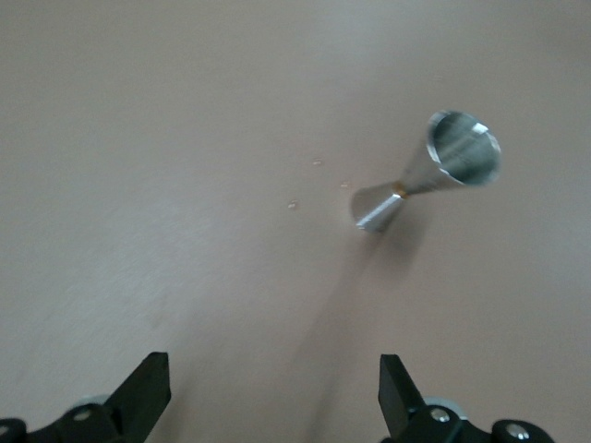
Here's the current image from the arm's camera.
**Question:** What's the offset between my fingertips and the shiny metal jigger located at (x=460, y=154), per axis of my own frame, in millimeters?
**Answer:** I'd say 112mm right, 101mm up and 69mm forward.

